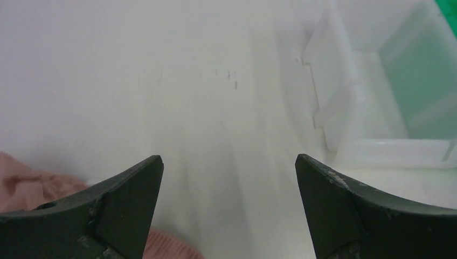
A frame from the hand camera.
(1) Measuring x from the photo's centre, increasing to the left, is the pink cloth at (32, 187)'s horizontal error positive or negative?
Solution: Positive.
(2) To tow the white bin at (380, 53) toward the nearer side edge of the picture, do you pull it left?
Solution: No.
